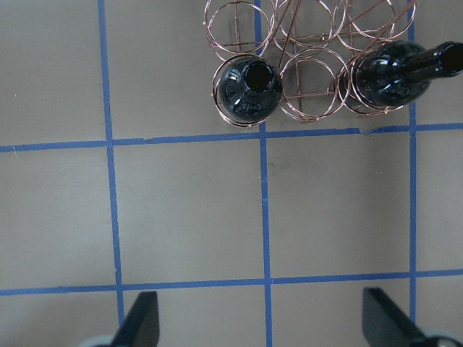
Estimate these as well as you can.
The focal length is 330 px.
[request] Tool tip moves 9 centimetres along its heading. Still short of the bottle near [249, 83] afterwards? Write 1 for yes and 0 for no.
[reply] 1
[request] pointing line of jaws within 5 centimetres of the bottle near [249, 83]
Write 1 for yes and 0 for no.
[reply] 0
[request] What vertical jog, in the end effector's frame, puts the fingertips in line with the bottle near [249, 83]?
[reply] 12.2 centimetres up
